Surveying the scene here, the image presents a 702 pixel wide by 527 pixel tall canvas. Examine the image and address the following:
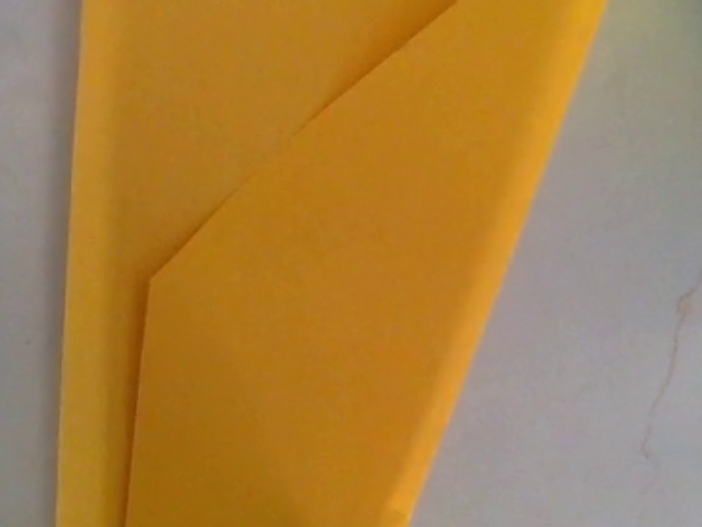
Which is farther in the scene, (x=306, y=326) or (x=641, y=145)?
(x=641, y=145)

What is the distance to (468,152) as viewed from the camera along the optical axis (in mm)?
105

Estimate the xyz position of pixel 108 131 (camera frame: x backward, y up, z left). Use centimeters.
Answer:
(-7.9, 1.4, 2.5)

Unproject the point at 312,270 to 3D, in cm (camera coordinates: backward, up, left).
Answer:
(-9.0, -0.1, 0.5)

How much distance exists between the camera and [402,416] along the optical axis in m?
0.098

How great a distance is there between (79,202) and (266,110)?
2.4cm

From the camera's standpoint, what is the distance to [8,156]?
0.246 ft

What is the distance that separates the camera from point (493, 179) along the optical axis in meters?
0.108

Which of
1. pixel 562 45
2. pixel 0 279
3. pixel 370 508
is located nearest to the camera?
pixel 0 279

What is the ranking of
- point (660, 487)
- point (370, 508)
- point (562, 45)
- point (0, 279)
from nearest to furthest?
point (0, 279)
point (370, 508)
point (562, 45)
point (660, 487)

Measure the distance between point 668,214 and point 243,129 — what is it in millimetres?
90

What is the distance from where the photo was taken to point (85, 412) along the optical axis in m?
0.076

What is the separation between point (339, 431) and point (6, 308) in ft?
0.135

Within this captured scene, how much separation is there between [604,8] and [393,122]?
4.9 centimetres

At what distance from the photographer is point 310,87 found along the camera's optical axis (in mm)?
92

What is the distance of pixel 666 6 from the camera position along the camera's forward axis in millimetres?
145

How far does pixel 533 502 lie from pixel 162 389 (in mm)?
67

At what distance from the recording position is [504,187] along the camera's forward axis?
11.0cm

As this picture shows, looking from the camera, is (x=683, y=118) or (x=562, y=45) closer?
(x=562, y=45)

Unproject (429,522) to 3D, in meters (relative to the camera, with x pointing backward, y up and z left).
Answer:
(-0.105, -0.037, -0.011)

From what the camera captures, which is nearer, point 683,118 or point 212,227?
point 212,227

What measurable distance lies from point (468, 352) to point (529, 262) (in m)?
0.022

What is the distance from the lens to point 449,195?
0.103 meters
